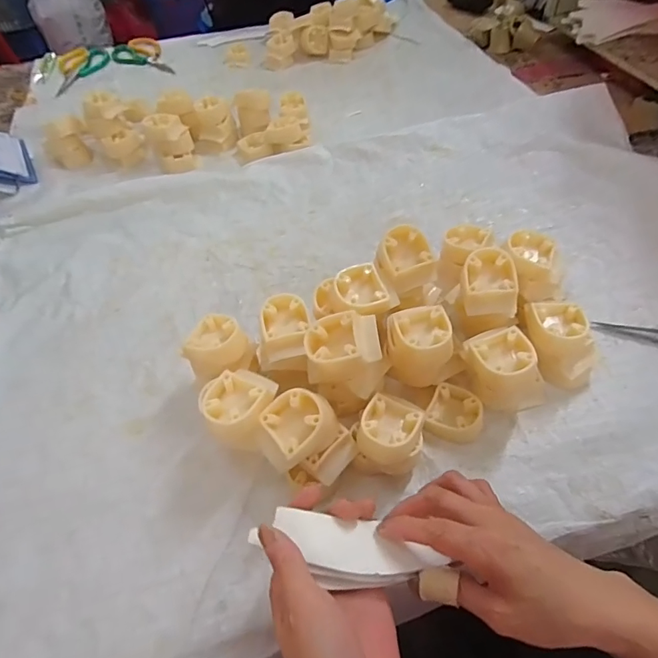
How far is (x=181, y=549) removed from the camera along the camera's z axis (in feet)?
1.211

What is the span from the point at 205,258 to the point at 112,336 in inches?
6.02

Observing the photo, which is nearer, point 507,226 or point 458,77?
point 507,226

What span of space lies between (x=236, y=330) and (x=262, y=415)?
0.309ft

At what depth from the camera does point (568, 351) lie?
419 mm

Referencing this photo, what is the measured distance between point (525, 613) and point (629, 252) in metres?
0.464

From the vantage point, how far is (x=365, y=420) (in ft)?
1.206

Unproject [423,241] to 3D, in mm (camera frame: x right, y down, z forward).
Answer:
(92, -85, 435)

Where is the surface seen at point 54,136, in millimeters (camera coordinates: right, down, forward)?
(-439, -308, 715)

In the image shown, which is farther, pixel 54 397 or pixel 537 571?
pixel 54 397

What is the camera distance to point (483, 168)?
0.668 m

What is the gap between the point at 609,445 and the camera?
1.282 feet

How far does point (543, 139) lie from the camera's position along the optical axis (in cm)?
68.8

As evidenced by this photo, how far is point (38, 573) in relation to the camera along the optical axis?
366 mm

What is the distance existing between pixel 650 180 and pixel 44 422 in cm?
76.9

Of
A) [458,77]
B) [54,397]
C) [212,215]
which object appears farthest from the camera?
[458,77]

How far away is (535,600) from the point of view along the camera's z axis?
0.255 metres

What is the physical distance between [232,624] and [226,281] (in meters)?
0.365

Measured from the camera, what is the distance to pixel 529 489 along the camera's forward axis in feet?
1.241

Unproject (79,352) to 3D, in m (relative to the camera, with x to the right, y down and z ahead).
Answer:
(-0.283, 0.027, 0.505)

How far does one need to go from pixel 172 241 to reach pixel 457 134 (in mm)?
467

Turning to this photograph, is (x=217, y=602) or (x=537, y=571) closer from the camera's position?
(x=537, y=571)

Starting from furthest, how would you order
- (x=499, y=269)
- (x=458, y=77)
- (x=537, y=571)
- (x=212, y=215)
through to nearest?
(x=458, y=77)
(x=212, y=215)
(x=499, y=269)
(x=537, y=571)
